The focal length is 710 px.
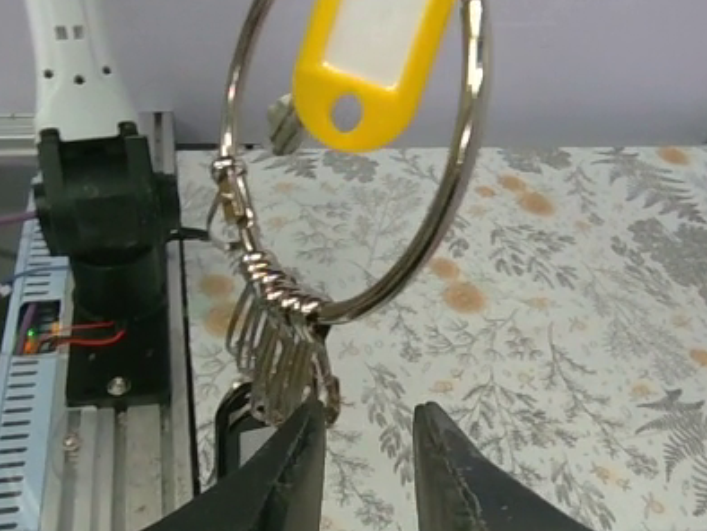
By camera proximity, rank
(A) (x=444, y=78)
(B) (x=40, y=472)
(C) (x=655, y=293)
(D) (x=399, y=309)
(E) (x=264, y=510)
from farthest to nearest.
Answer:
1. (A) (x=444, y=78)
2. (C) (x=655, y=293)
3. (D) (x=399, y=309)
4. (B) (x=40, y=472)
5. (E) (x=264, y=510)

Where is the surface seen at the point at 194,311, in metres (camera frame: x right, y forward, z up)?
(-0.126, 0.563, -0.037)

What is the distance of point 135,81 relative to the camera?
76.6 centimetres

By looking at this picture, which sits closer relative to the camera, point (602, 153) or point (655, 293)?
point (655, 293)

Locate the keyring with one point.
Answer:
[474,90]

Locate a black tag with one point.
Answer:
(228, 415)

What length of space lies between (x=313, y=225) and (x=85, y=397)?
0.885ft

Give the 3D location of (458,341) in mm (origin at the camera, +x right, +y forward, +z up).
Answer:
(85, 567, -63)

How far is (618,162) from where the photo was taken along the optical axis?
0.820m

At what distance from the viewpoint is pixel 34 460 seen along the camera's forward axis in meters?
0.445

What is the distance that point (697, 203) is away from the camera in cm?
77.3

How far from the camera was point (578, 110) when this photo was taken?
892 millimetres

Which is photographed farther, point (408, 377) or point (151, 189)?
point (408, 377)

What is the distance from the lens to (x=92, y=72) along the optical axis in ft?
1.468

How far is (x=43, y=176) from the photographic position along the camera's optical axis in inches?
17.29

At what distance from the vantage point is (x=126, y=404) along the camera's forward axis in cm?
48.3

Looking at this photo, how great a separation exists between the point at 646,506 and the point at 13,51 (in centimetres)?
70.4

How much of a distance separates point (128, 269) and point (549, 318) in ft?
1.134

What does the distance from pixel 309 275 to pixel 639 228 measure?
35.5 centimetres
